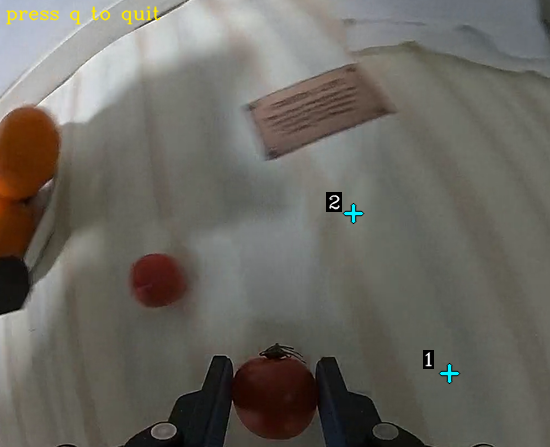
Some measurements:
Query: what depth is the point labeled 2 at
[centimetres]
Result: 14.7
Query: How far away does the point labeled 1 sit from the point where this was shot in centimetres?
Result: 11.0
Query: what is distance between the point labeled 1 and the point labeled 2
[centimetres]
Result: 7.8
